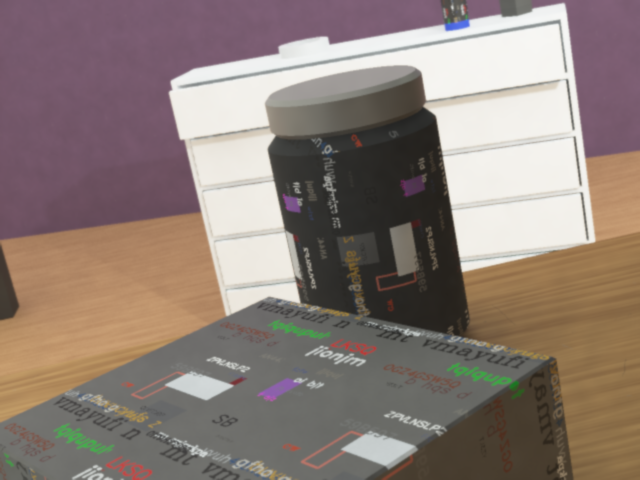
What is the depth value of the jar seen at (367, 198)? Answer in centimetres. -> 37.8 cm
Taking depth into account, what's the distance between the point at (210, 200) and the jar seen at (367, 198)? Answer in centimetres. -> 189.6 cm
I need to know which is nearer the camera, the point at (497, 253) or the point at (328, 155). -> the point at (328, 155)
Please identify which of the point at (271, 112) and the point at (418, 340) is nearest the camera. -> the point at (418, 340)
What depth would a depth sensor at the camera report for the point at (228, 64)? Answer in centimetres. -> 230.1 cm
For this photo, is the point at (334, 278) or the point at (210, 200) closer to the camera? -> the point at (334, 278)
